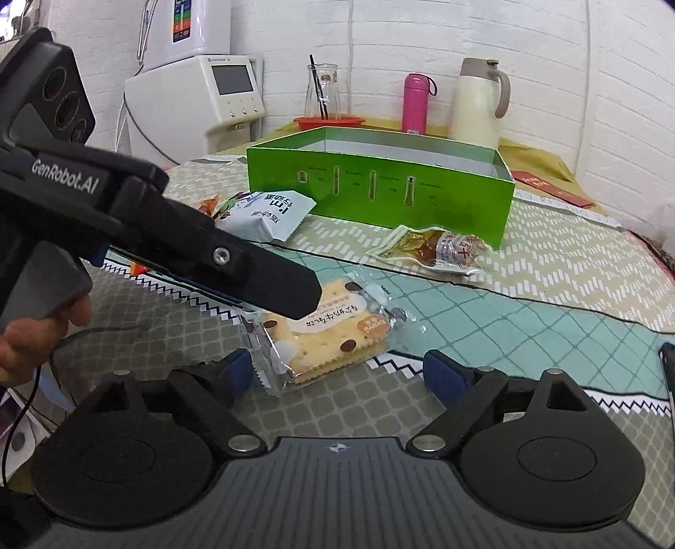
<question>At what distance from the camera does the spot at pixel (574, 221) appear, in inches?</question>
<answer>Somewhere near 14.5 inches.</answer>
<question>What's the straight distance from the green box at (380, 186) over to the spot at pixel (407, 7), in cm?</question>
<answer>Just about 72.4 centimeters.</answer>
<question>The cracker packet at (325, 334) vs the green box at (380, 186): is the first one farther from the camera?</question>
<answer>no</answer>
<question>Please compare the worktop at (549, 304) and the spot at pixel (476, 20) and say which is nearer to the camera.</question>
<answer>Looks like the worktop at (549, 304).</answer>
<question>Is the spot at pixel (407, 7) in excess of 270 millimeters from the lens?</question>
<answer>yes</answer>
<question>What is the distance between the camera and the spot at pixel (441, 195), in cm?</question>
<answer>Close to 26.7 centimeters.</answer>
